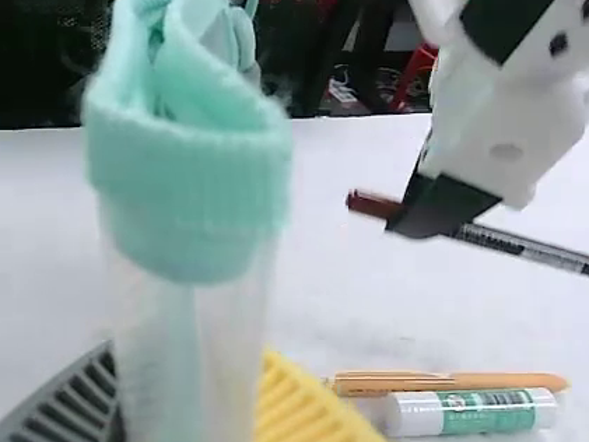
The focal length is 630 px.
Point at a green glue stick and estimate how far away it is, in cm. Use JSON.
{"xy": [455, 411], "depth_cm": 29.2}
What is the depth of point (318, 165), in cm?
45.9
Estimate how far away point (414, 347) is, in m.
0.330
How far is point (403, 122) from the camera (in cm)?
51.9
